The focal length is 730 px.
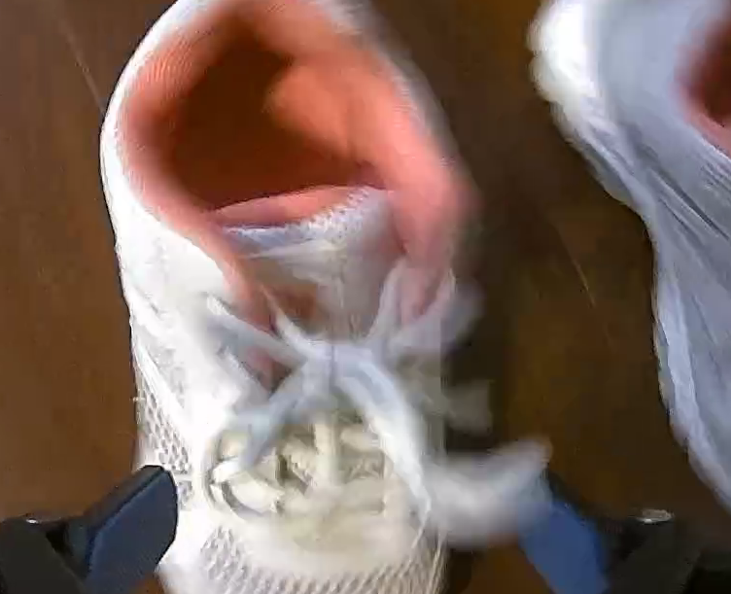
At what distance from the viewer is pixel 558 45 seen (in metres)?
0.267

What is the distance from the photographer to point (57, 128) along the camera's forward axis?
267mm

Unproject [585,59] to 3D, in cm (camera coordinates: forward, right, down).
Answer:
(25.4, 8.2, -8.9)

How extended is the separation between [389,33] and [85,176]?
0.138 metres

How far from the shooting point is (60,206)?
265 mm

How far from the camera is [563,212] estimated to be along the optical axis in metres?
0.303

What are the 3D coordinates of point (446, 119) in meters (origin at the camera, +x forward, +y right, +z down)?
(0.296, 0.034, -0.074)

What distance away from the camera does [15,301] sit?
259 mm

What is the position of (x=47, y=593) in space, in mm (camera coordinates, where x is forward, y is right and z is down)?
(76, -38, 35)

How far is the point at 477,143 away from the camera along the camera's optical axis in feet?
0.977

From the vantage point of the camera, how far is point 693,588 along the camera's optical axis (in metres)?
0.082

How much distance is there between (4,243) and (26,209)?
16mm

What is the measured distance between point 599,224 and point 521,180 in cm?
4.0

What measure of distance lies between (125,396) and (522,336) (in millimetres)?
159

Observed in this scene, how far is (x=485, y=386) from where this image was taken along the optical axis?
290mm

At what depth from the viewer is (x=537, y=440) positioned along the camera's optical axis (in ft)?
0.960

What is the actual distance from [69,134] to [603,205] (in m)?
0.226

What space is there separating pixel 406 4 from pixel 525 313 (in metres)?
0.141
